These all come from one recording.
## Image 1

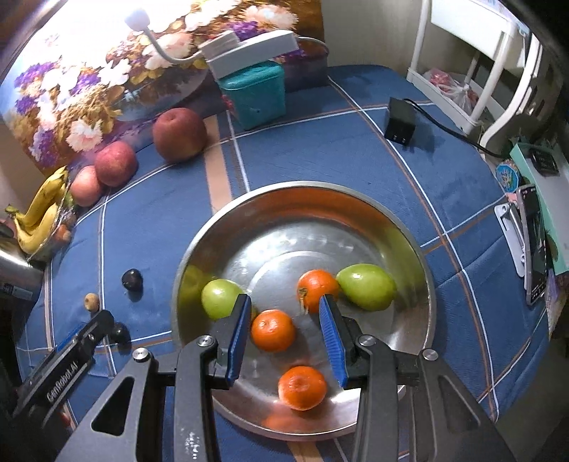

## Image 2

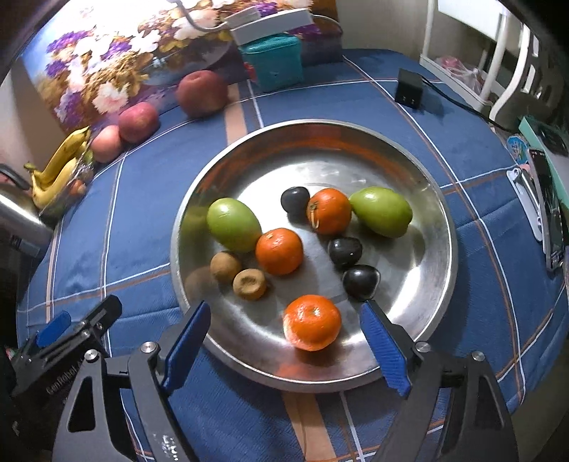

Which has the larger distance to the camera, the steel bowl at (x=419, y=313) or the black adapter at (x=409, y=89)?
The black adapter.

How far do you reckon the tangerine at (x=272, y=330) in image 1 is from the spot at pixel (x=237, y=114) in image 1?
Roughly 27.3 centimeters.

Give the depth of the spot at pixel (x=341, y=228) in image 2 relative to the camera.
Roughly 16.4 centimeters.

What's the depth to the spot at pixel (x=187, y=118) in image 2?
Roughly 28.5 centimeters.

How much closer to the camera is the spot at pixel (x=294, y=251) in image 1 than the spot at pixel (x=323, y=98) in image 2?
3.9 centimeters.

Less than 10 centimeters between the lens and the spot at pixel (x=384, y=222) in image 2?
No.

